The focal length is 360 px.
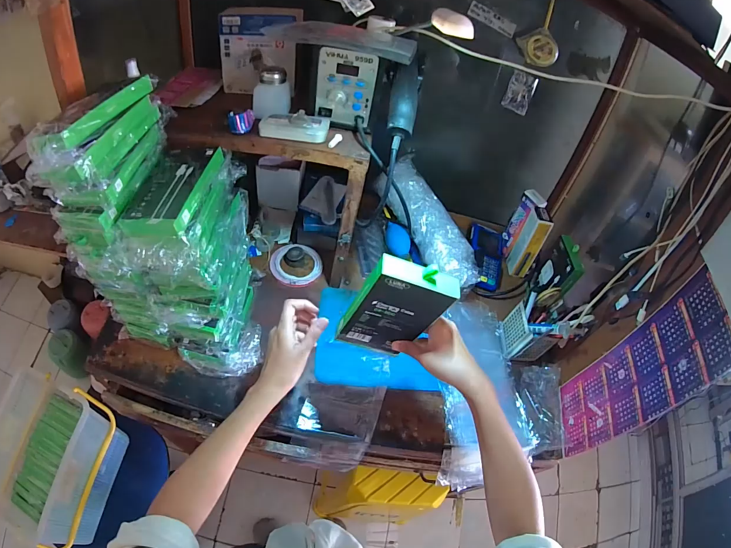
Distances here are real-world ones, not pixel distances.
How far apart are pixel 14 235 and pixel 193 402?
0.734m

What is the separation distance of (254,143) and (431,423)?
528mm

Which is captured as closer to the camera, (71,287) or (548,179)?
(548,179)

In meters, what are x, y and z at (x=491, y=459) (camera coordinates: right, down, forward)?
(0.152, 0.207, 0.357)

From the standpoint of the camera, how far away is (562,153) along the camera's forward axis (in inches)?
27.45

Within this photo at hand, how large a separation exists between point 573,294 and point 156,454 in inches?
47.08

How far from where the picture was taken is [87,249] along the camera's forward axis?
37.8 centimetres

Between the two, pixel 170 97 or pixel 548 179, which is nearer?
pixel 170 97

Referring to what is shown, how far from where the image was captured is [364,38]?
39.1 centimetres

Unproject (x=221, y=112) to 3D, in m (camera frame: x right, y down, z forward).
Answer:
(-0.220, -0.261, 0.498)

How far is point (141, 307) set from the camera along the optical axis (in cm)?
48.8

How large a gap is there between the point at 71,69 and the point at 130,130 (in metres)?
0.142

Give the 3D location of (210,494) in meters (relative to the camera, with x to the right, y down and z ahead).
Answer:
(-0.167, 0.254, 0.326)

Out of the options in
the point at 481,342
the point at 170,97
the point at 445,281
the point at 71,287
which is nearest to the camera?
the point at 445,281

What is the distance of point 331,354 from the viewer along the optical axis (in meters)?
0.606

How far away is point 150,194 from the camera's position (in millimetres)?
396

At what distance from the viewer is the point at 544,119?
0.685 m

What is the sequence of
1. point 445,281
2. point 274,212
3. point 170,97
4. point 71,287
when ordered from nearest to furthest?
point 445,281, point 170,97, point 274,212, point 71,287

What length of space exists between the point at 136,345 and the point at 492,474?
1.965 feet

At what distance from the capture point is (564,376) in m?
0.645

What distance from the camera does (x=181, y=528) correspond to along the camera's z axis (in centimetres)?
24.8

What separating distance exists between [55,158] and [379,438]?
598mm

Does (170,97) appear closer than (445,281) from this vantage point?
No
